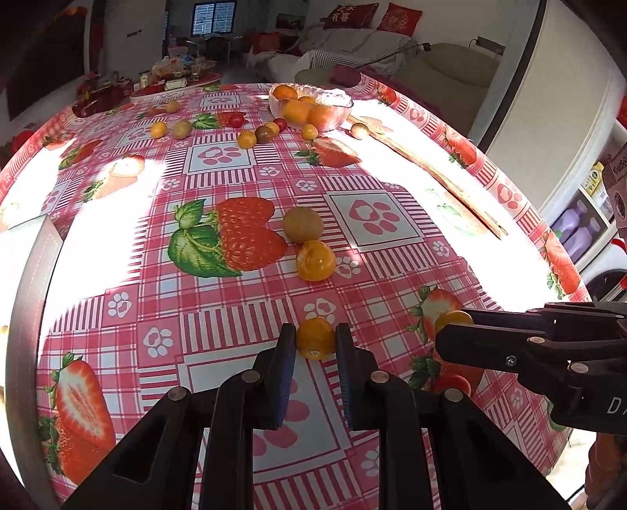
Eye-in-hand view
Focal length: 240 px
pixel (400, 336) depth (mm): 140
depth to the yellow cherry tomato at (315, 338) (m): 0.113
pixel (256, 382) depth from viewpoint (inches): 2.8
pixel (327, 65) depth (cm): 108.6
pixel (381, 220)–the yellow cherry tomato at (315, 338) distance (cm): 13.1
